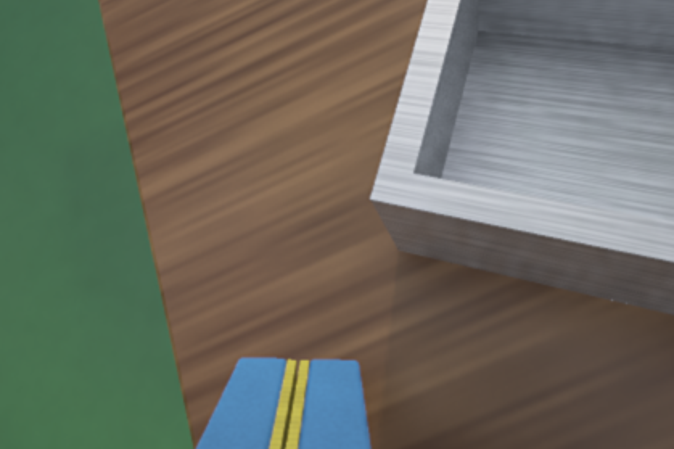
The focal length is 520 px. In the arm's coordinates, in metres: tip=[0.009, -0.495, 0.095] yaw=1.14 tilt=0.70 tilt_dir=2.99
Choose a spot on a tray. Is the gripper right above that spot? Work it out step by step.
Tray: at (607, 110)
Going straight down, the gripper lands at: (327, 387)
Error right in the picture: about 0.070 m
Error up in the picture: about 0.065 m
Picture right, in the arm's axes = (cos(yaw), sin(yaw)) = (cos(1.14), sin(1.14)) = (0.418, 0.909)
Picture up, in the arm's axes = (-sin(yaw), cos(yaw)) = (-0.909, 0.418)
Move = error right * picture right + error up * picture up = 0.070 * (0.418, 0.909) + 0.065 * (-0.909, 0.418) = (-0.030, 0.091) m
New position = tip + move = (0.009, -0.495) + (-0.030, 0.091) = (-0.021, -0.404) m
Length of the move = sqrt((-0.030)^2 + 0.091^2) = 0.096 m
Lined up (within 0.02 m)? 0.096 >= 0.02, so no
